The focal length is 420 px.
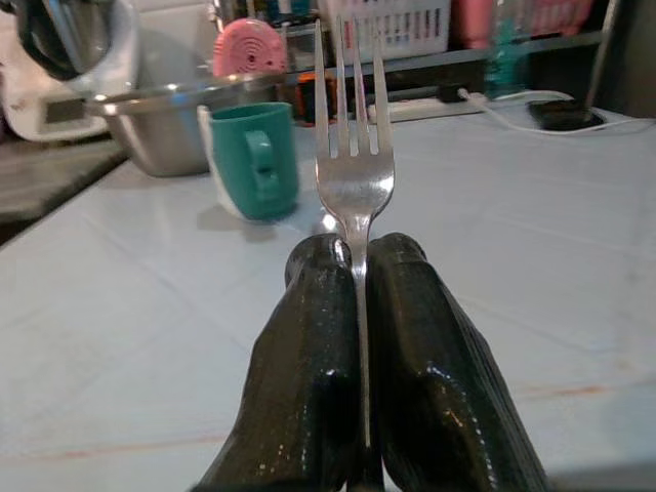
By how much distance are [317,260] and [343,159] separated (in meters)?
0.05

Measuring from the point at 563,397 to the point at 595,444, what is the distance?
0.02 m

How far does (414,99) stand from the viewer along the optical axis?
722 millimetres

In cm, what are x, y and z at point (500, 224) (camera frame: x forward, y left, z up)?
(33.0, -14.0, 1.2)

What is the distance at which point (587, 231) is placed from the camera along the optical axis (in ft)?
1.00

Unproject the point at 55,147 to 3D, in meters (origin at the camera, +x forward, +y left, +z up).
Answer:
(0.878, 0.566, 0.196)

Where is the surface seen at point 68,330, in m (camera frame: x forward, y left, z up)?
(0.273, 0.168, -0.059)

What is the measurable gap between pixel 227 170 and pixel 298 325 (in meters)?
0.31

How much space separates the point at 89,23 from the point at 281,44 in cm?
44.3

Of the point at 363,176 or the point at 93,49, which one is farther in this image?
the point at 93,49

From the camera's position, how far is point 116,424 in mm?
199

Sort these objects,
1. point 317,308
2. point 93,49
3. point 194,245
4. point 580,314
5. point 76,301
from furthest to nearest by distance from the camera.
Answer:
point 93,49 > point 194,245 > point 76,301 > point 580,314 > point 317,308

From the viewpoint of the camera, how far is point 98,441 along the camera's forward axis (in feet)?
0.63

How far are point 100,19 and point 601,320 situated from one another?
104.5cm

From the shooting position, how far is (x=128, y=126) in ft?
1.72

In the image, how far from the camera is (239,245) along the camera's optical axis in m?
0.35

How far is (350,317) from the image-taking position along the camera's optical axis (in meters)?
0.07

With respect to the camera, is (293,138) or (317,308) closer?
(317,308)

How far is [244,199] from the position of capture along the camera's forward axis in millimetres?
362

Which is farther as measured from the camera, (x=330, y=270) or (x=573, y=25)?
(x=573, y=25)

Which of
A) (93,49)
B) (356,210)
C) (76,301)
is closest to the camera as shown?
(356,210)

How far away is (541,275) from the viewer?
0.27m

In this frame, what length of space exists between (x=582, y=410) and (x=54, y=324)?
310mm
